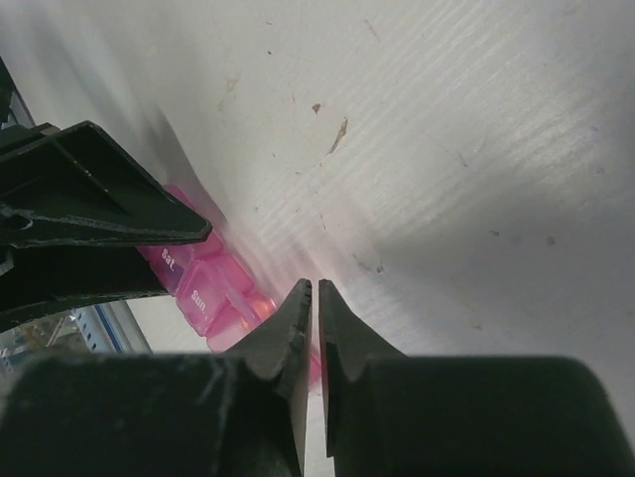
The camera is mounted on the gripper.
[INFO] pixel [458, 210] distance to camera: 0.136 meters
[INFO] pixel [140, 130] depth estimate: 0.242 meters
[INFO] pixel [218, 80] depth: 0.192 meters
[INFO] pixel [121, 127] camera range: 0.255 meters
